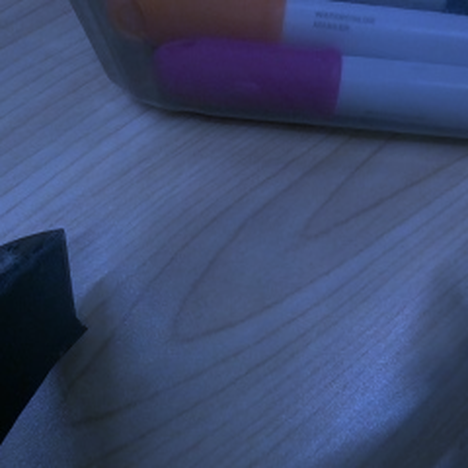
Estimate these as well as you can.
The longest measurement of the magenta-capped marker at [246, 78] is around 5 cm.
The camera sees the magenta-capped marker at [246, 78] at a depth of 11 cm.
